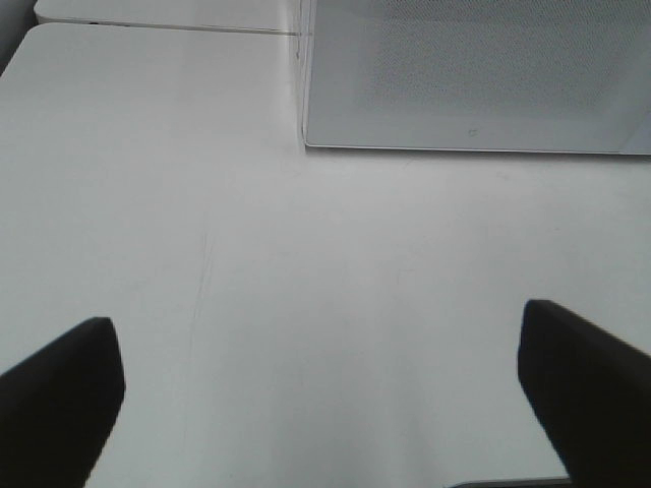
table (x, y): (304, 255)
